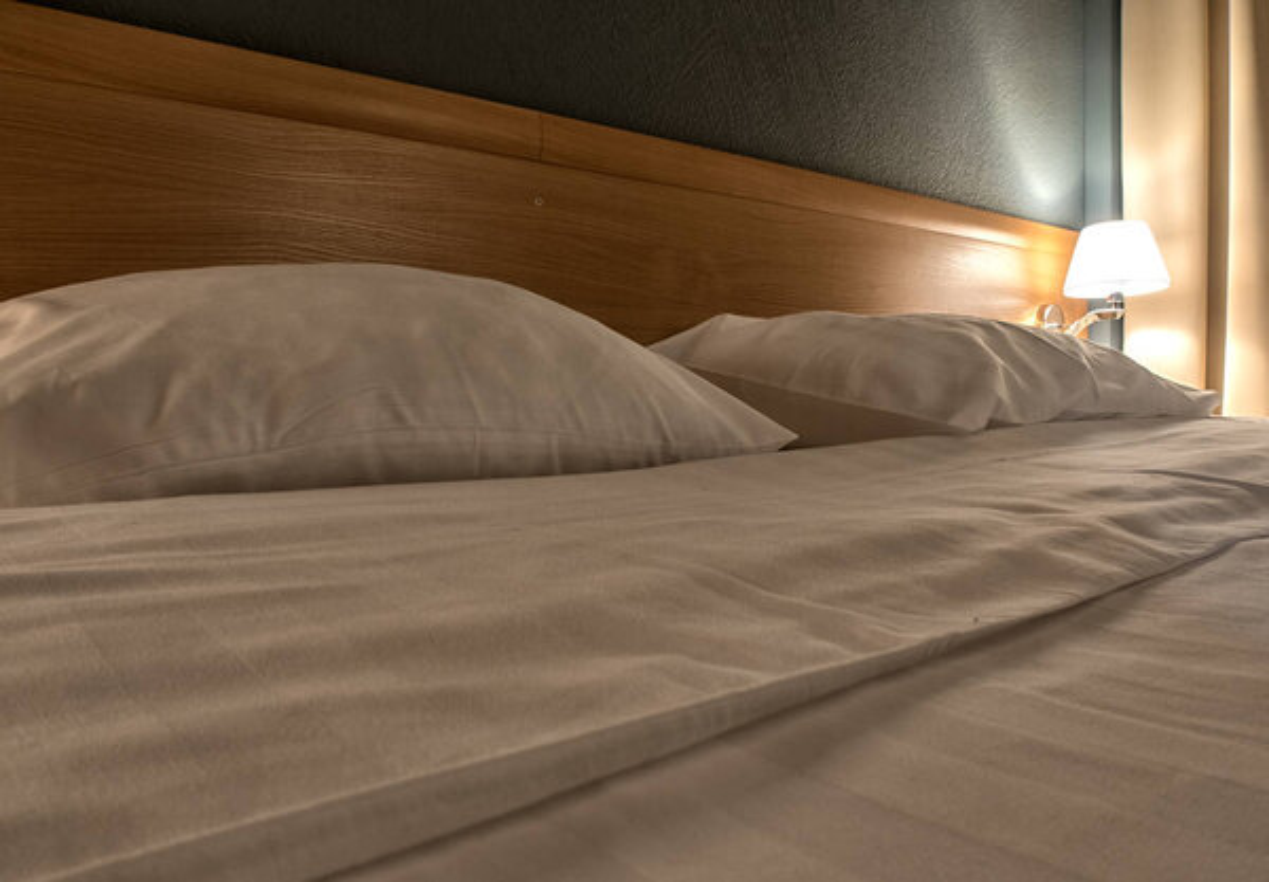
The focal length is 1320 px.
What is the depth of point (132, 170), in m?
1.359
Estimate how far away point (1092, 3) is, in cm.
259.6
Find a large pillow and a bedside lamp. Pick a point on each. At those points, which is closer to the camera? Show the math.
Large pillow: at (921, 373), depth ≈ 145.2 cm
Bedside lamp: at (1109, 271), depth ≈ 226.2 cm
Comparison: 145.2 < 226.2
Answer: large pillow
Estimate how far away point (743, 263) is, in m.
1.847
